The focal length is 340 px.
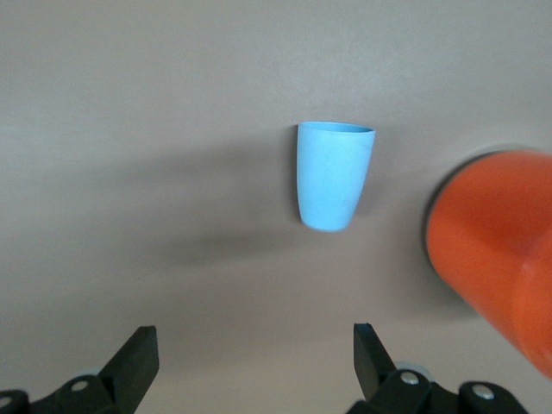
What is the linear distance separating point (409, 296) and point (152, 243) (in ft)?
1.027

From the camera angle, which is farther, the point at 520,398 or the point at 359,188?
the point at 520,398

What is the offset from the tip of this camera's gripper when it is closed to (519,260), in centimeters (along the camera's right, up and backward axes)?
(18.5, 2.2, -7.5)

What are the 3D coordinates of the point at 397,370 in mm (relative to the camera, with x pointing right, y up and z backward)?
(40, -55, -112)

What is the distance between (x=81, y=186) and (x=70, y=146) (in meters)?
0.045

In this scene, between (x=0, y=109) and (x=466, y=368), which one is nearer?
(x=0, y=109)

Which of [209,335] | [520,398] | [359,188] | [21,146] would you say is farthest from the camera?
[520,398]

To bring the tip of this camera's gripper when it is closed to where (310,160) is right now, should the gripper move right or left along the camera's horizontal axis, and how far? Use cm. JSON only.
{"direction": "right", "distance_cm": 4.0}

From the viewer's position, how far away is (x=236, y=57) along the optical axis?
12.99 inches

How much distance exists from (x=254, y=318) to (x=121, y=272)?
0.169m

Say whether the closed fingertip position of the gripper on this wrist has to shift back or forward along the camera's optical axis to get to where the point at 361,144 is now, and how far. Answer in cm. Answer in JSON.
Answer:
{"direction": "forward", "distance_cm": 13.1}

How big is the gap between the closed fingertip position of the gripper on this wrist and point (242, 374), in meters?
0.318

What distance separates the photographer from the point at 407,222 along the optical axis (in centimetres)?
37.9

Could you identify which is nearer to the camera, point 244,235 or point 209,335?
point 244,235

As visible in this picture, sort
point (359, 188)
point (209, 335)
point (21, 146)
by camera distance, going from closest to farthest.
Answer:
point (359, 188)
point (21, 146)
point (209, 335)

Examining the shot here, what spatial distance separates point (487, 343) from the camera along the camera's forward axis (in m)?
0.423

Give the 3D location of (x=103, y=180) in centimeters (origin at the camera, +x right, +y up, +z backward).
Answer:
(-19.2, 3.0, -36.5)

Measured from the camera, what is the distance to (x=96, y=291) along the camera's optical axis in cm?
40.3

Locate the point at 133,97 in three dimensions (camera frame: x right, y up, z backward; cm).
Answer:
(-14.9, 11.4, -34.1)

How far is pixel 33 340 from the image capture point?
0.422 m

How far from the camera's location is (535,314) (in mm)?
221

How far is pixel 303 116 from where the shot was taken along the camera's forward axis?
346 millimetres

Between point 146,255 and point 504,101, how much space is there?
42.4 cm

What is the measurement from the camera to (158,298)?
0.405 metres

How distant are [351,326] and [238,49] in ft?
1.126

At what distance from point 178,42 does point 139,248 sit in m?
0.228

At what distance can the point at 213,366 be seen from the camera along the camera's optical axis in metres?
0.433
